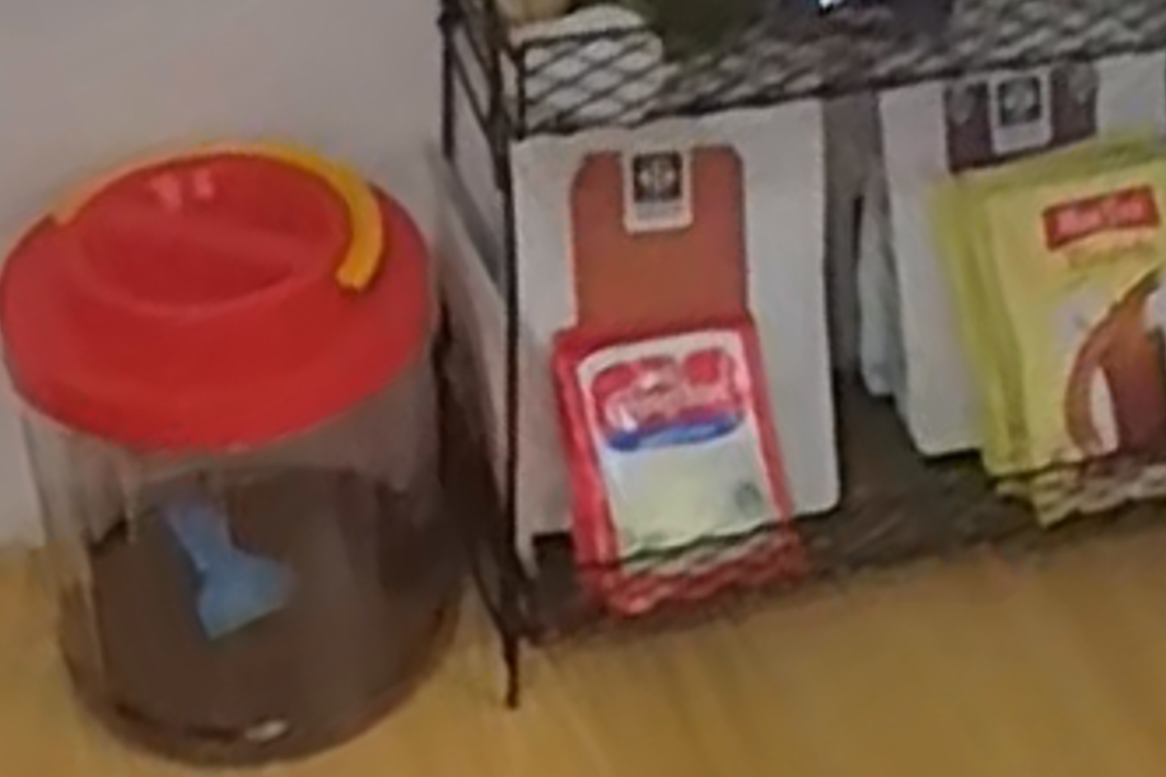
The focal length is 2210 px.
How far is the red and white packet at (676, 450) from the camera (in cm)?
77.7
